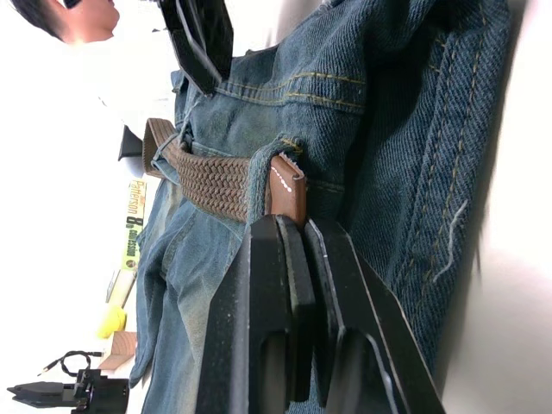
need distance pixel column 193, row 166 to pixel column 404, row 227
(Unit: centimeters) Approximately 12 cm.
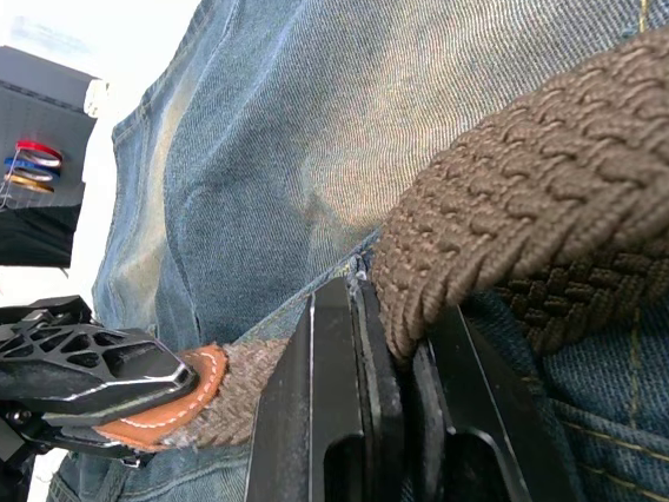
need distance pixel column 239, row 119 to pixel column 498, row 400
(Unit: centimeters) Approximately 15 cm.
